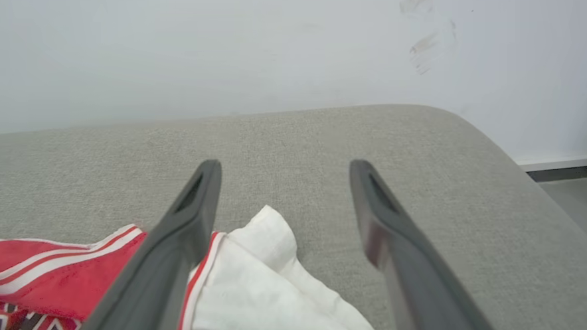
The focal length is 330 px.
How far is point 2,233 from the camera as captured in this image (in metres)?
0.260

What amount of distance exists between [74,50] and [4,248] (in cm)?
43.7

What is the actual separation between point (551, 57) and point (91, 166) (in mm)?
800

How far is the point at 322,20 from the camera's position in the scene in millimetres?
535

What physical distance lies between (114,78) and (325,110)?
0.386 meters

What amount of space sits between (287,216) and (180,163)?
0.135m

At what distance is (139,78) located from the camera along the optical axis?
559mm

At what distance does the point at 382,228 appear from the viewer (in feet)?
0.271

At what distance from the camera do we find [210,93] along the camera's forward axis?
0.592 m

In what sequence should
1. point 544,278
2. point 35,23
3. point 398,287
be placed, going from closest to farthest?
point 398,287 → point 544,278 → point 35,23

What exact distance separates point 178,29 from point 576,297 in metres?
0.580

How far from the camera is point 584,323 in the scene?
0.212m

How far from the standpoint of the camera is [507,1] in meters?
0.549

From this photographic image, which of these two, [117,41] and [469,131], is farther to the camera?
[117,41]

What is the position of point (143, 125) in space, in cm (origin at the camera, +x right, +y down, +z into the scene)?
(-20.1, -5.3, 42.1)

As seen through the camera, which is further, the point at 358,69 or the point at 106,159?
the point at 358,69

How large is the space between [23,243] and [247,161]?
0.639 feet

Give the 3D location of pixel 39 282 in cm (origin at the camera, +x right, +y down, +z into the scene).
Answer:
(-15.3, 7.1, 18.7)

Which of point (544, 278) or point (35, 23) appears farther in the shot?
point (35, 23)

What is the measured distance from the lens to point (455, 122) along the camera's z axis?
0.426 meters

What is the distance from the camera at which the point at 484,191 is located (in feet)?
1.023

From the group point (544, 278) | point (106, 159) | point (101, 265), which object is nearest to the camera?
point (101, 265)

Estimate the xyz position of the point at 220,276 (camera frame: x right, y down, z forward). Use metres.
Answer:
(-0.044, 0.067, 0.195)
